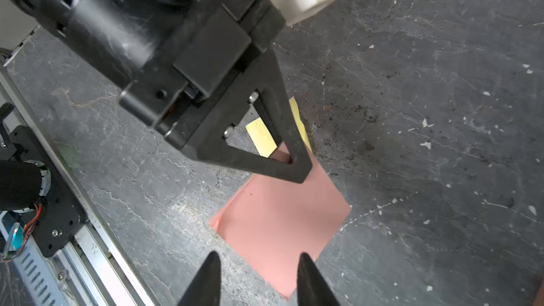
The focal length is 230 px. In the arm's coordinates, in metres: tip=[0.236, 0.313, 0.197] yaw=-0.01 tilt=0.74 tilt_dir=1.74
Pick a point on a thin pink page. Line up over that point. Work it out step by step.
Thin pink page: at (280, 219)
Going straight down, the gripper lands at: (274, 241)
Error right in the image ≈ 0.005 m
Error up in the image ≈ 0.013 m
Image right, in the arm's axes = (cos(yaw), sin(yaw)) = (cos(-0.01), sin(-0.01)) = (1.000, -0.010)
Image up, in the arm's axes = (-sin(yaw), cos(yaw)) = (0.010, 1.000)
Move = error right · image right + error up · image up = 0.005 · (1.000, -0.010) + 0.013 · (0.010, 1.000) = (0.005, 0.013) m
New position = tip + move = (0.236, 0.313) + (0.005, 0.013) = (0.241, 0.326) m
Length of the move = √(0.005² + 0.013²) = 0.014 m
Lined up already (within 0.02 m)? 0.014 < 0.02, so yes
